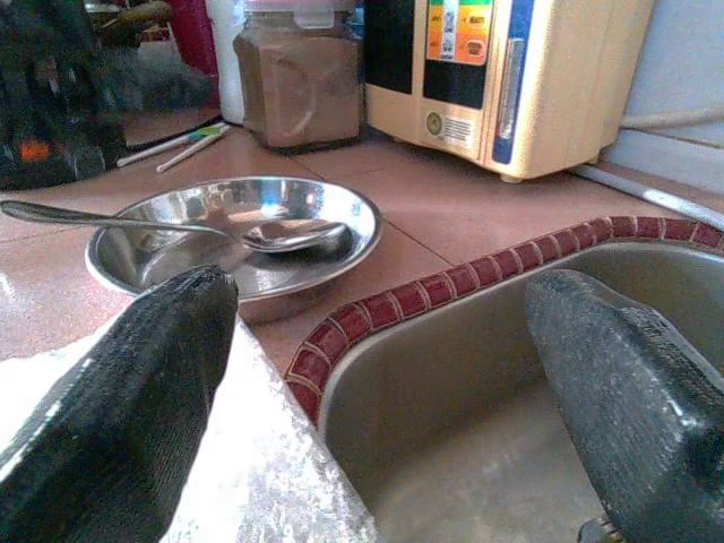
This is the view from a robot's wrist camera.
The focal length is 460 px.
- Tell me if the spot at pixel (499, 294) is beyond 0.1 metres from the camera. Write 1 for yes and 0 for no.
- 1
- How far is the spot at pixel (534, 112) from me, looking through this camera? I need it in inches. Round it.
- The depth is 13 inches.
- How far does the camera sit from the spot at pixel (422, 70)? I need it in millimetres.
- Its depth is about 392 millimetres.
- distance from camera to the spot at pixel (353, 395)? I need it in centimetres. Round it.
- 24 centimetres, roughly.
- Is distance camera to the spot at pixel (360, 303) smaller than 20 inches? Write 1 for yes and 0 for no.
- 1
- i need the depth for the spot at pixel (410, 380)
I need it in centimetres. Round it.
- About 27 centimetres from the camera.
